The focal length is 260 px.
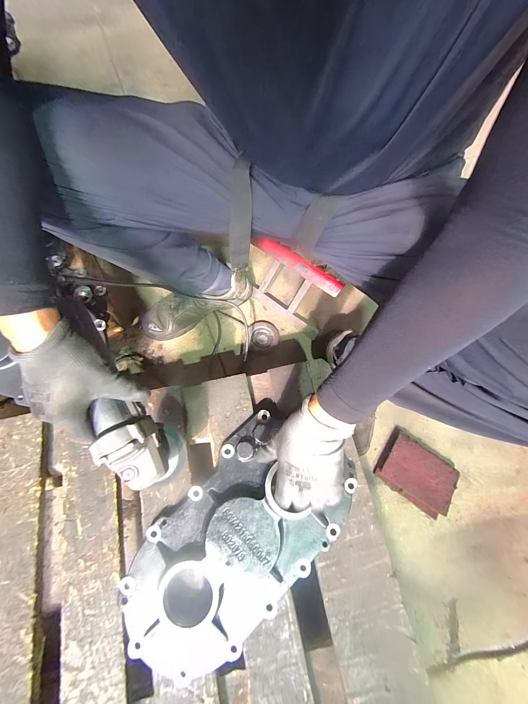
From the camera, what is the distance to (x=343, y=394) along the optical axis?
0.290m

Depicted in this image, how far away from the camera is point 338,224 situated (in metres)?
0.324

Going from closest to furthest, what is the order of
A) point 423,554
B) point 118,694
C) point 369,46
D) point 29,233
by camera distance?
point 369,46
point 29,233
point 118,694
point 423,554

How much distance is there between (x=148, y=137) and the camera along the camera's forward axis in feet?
1.074

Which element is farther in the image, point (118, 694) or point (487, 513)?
point (487, 513)

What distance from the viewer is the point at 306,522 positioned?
0.426m

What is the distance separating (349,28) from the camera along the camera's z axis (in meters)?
0.143

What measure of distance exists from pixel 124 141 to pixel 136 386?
29.9 cm

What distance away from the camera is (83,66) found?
929 mm

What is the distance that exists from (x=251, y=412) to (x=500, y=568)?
2.025ft

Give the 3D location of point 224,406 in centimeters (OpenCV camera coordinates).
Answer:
(-7.5, 10.3, 49.8)

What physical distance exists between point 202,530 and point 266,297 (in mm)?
526

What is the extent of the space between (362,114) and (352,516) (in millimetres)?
521

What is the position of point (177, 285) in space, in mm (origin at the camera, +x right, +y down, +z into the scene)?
(-180, -140, 552)

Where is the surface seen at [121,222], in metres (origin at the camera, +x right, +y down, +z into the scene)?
(-0.204, -0.185, 0.378)

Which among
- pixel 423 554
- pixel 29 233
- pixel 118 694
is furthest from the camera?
pixel 423 554

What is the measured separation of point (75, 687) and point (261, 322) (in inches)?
26.72

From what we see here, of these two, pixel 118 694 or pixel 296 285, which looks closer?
pixel 118 694

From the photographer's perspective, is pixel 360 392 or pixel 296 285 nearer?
pixel 360 392

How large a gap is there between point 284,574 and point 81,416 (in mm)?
374

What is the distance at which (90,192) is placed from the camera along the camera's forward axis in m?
0.324

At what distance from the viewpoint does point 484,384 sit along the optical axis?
0.255 meters

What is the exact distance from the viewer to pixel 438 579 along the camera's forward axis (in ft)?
1.757
